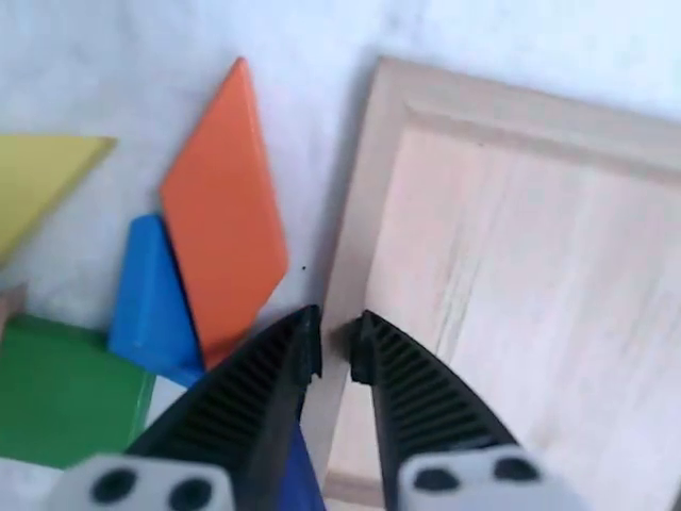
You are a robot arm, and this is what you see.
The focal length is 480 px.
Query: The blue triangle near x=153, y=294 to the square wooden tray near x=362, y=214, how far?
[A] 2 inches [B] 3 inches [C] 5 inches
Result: [A] 2 inches
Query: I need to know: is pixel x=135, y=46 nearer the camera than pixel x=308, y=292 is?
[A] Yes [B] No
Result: [A] Yes
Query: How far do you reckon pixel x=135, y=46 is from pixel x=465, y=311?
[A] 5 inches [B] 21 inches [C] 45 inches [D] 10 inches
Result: [A] 5 inches
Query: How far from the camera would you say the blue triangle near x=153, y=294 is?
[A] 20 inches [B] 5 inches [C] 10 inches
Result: [B] 5 inches
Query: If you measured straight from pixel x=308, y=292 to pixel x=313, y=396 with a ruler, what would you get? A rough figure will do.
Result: 1 inch
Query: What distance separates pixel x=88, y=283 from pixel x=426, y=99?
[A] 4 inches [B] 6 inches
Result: [A] 4 inches
